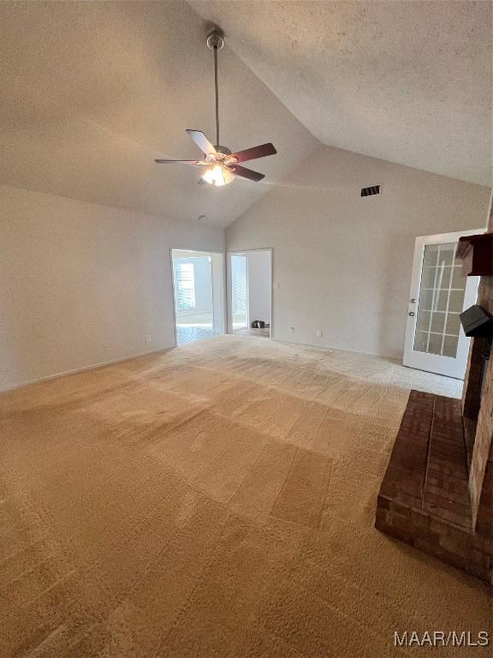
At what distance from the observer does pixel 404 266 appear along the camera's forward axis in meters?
4.13

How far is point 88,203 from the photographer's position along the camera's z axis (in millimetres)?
3883

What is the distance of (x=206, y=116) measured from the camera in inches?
119

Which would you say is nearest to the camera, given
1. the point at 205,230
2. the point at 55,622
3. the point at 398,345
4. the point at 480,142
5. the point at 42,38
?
the point at 55,622

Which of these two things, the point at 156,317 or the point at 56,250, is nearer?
the point at 56,250

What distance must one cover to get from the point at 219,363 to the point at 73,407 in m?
2.04

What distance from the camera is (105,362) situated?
4297 millimetres

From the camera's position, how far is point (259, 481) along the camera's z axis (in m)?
1.80

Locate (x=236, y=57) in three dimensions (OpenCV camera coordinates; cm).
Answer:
(-9, -257, 250)

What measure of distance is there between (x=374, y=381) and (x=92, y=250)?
176 inches

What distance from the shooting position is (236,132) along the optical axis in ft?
11.2

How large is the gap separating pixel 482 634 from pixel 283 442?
1.36 metres

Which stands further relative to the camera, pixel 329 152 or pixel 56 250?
pixel 329 152

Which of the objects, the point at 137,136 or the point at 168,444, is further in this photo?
the point at 137,136

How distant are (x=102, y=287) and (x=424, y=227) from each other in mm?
4991

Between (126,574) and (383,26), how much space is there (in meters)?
3.20

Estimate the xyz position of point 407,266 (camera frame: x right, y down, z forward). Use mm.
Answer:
(2517, -981, 4105)

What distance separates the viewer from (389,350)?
4.41 metres

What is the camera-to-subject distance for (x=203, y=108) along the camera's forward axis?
2.92 metres

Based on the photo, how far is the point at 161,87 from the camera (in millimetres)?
2549

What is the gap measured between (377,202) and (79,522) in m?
5.13

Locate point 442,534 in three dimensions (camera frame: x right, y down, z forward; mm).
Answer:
(948, 993, 1275)

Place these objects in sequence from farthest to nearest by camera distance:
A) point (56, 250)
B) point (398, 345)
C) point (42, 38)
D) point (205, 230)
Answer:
point (205, 230), point (398, 345), point (56, 250), point (42, 38)
